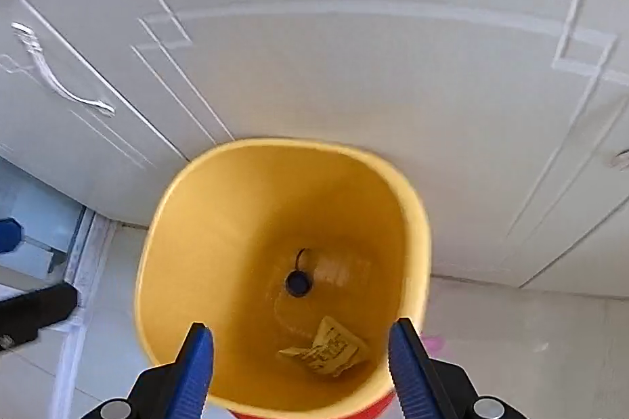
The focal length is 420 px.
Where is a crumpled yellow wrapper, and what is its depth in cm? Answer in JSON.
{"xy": [327, 348], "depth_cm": 44.7}
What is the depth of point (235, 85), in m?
0.275
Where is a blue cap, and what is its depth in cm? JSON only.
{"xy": [298, 282], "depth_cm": 50.3}
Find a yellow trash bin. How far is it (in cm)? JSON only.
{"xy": [164, 267], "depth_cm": 35.1}
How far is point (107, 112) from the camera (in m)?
0.353
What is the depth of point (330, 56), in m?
0.223
